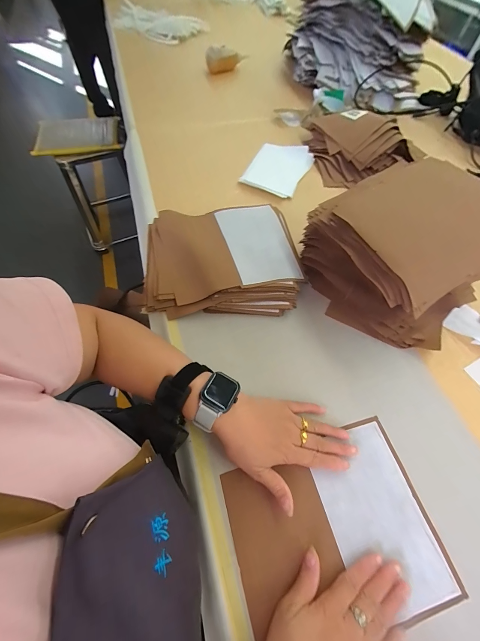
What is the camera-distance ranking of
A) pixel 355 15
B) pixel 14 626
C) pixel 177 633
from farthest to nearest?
pixel 355 15
pixel 177 633
pixel 14 626

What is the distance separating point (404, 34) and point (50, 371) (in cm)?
108.5

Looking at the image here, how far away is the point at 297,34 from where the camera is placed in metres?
0.811

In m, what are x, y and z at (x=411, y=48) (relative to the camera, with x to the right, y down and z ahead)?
(0.474, -0.752, 0.762)

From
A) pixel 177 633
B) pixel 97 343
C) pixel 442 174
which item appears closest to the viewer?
pixel 177 633

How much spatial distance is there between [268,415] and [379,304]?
0.236 m

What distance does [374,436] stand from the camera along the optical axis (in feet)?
1.203

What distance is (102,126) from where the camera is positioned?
1.159m

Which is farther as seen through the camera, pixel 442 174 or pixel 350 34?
pixel 350 34

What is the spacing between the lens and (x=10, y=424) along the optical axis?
172mm

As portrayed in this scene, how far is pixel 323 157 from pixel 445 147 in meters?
0.359

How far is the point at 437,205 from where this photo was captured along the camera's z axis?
431mm

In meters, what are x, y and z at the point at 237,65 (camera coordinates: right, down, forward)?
(-0.007, -0.802, 0.867)

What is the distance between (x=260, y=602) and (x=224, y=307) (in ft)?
1.128

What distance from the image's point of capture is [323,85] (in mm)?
799

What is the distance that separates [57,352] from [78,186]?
1267mm

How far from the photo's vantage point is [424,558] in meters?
0.302

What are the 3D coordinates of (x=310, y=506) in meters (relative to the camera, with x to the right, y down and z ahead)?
(0.083, 0.218, 0.322)

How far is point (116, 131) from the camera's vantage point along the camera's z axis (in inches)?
45.29

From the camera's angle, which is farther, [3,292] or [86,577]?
[3,292]

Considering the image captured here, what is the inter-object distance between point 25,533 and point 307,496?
283 millimetres

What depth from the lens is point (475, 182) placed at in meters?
0.427

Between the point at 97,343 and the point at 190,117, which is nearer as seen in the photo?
the point at 97,343
